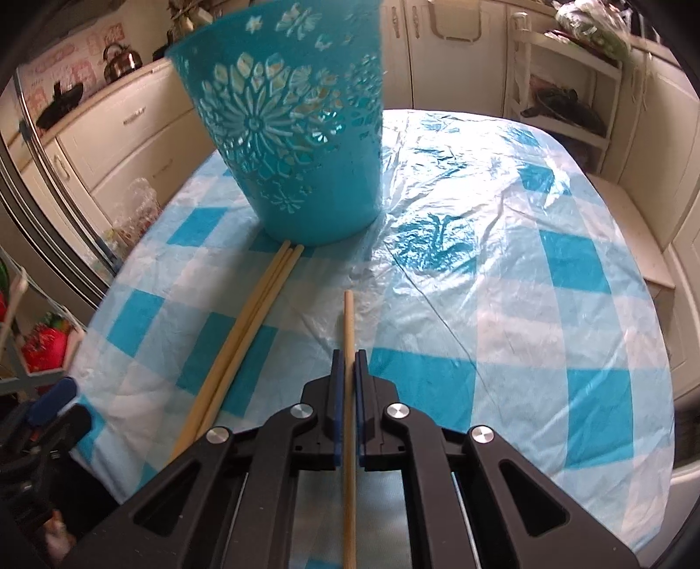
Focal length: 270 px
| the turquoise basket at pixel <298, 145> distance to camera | 11.9 centimeters |
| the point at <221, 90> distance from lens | 8.7 centimeters |
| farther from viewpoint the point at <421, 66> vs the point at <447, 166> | the point at <421, 66> |
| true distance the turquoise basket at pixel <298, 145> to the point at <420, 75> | 102.5 centimeters |
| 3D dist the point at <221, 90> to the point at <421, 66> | 103.4 centimeters |
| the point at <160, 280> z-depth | 19.1 centimeters |
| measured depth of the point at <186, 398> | 12.9 centimeters |
